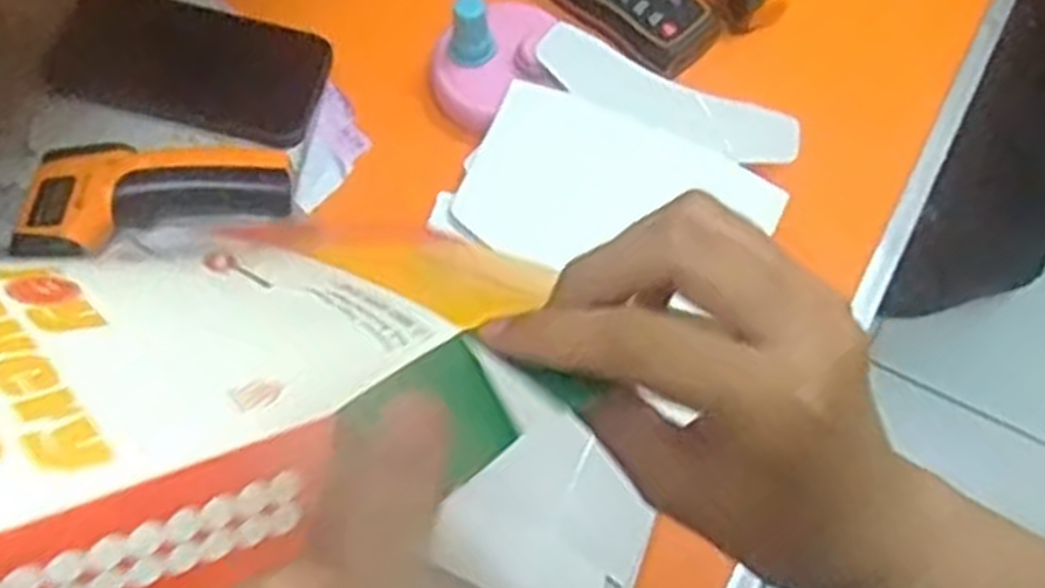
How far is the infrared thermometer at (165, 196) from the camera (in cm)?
63.7
